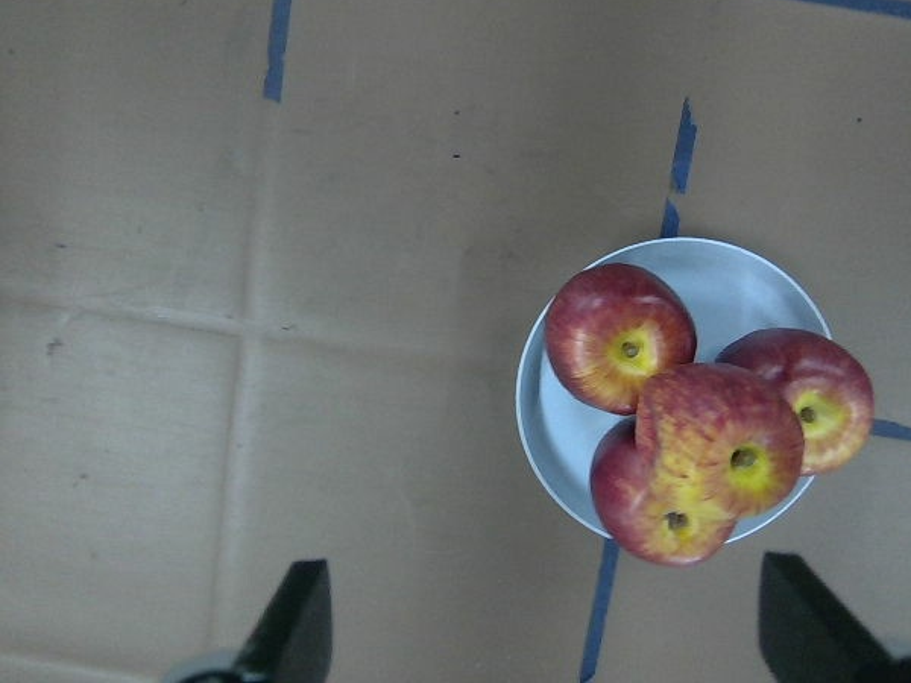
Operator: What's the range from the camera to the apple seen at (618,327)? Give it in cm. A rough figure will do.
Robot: 34 cm
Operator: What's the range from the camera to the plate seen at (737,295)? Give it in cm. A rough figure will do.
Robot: 40 cm
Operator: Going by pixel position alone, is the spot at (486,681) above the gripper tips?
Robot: no
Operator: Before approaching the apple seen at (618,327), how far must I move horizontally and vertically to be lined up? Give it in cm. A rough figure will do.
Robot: right 5 cm / up 4 cm
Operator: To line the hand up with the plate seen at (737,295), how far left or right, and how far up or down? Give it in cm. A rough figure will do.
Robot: right 13 cm / up 5 cm
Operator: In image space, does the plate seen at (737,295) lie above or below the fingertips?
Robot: above
